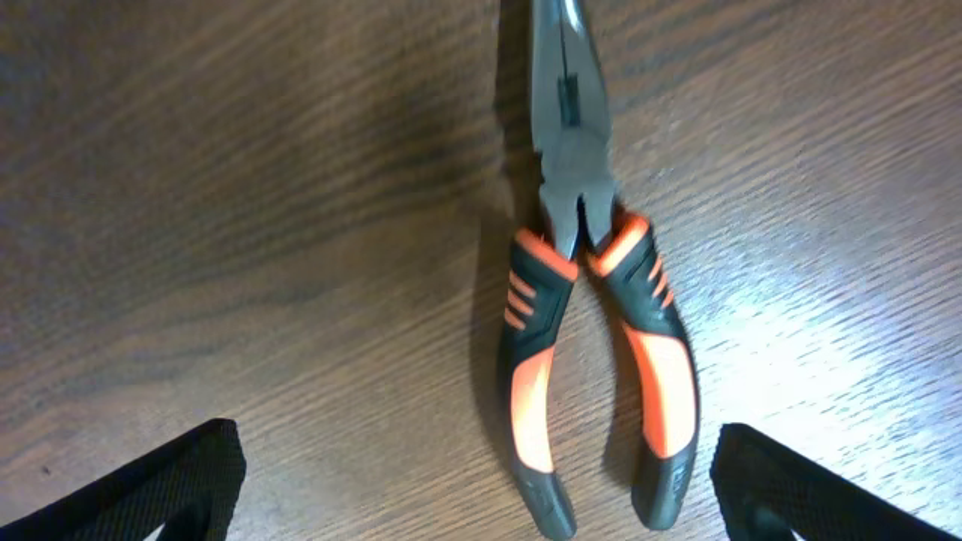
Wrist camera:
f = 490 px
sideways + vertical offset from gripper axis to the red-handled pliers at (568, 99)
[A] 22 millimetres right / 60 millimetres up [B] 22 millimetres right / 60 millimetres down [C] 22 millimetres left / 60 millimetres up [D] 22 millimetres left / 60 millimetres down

[A]

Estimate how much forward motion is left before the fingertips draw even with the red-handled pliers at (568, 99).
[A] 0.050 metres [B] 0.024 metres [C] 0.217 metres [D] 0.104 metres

[A]

